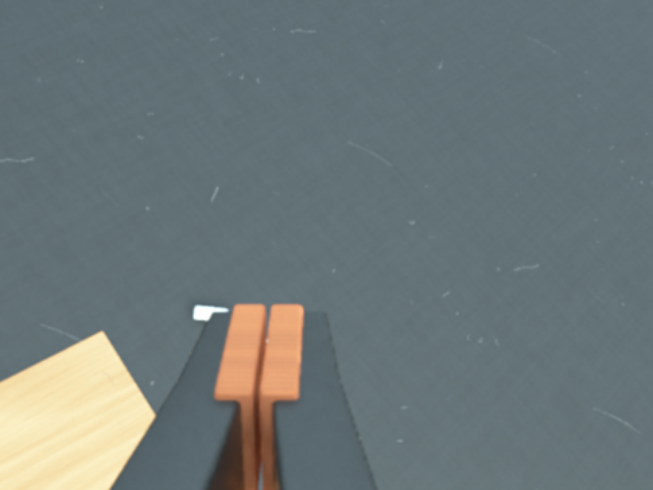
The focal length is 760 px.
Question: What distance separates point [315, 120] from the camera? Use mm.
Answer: Its depth is about 442 millimetres.

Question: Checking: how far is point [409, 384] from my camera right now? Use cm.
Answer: Approximately 37.8 centimetres.

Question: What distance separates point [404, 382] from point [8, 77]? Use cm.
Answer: ~25.1 centimetres

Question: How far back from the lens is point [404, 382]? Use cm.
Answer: The depth is 37.8 centimetres.

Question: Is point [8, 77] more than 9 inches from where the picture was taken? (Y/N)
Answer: Y

